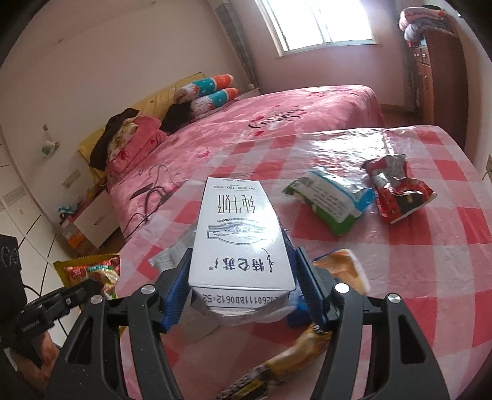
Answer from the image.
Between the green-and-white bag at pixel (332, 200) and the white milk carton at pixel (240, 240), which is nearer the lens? The nearer one is the white milk carton.
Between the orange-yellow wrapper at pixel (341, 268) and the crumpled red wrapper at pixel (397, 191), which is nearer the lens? The nearer one is the orange-yellow wrapper.
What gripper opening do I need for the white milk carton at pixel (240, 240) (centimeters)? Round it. Something like 5cm.
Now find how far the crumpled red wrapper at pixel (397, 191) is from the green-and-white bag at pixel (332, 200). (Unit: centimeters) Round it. They're about 8cm apart.
